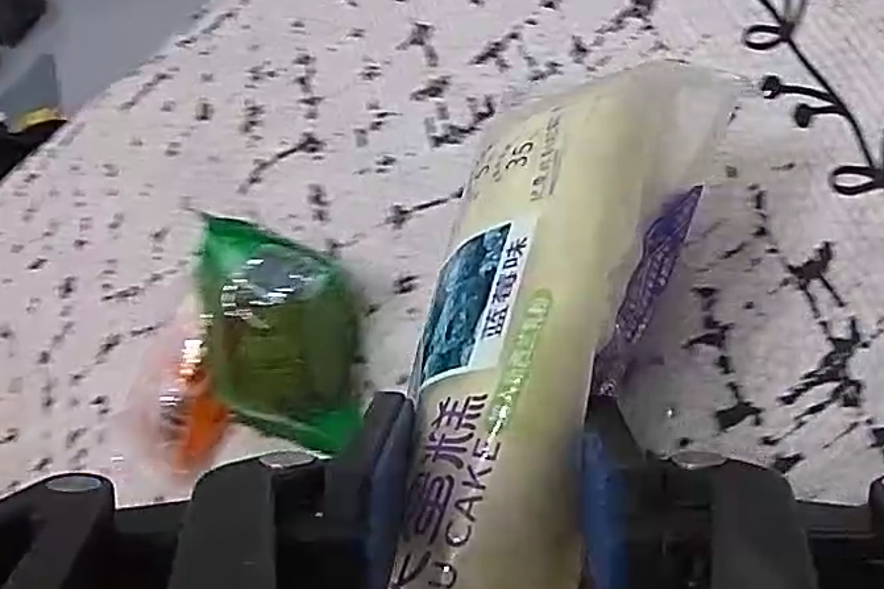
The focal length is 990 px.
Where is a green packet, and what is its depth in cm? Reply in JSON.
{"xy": [279, 334], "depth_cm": 21.6}
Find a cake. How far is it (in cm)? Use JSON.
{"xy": [536, 340], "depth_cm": 13.1}
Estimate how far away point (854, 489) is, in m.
0.154
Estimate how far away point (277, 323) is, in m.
0.215
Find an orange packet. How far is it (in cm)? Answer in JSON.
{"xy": [187, 413], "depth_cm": 24.2}
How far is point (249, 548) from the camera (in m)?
0.077
